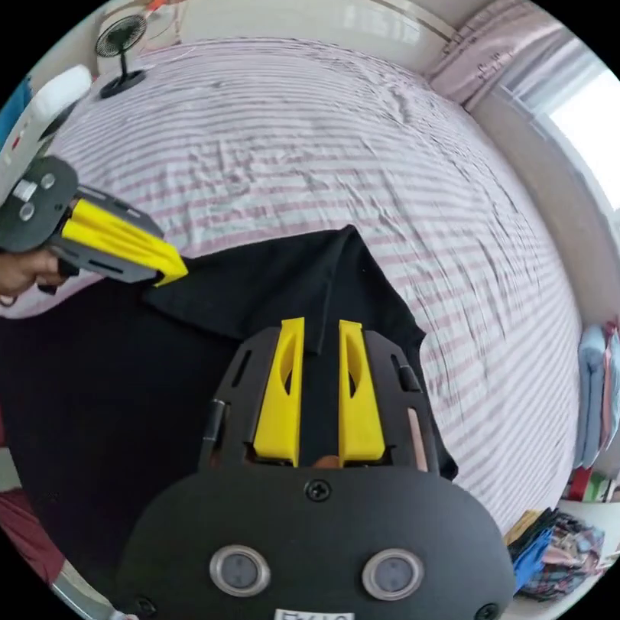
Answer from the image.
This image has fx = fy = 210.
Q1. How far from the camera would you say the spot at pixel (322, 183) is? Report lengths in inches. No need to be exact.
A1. 12

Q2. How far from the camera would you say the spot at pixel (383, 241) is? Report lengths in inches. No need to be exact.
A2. 12

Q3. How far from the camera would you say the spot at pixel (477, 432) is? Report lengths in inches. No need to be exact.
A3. 10

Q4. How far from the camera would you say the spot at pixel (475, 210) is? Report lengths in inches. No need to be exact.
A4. 16

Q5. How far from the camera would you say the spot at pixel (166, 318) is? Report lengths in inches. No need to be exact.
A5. 8

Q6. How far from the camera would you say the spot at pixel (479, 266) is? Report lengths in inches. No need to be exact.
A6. 13

